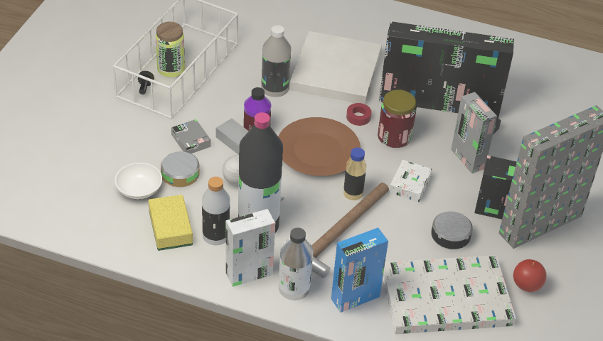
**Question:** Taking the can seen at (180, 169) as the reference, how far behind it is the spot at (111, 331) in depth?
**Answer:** around 0.89 meters

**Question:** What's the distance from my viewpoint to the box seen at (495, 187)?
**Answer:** around 2.50 meters

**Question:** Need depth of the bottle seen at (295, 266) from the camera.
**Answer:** around 2.30 meters

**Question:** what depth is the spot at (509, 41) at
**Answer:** around 2.67 meters

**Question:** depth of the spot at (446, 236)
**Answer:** around 2.47 meters

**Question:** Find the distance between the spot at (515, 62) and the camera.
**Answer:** around 2.94 meters

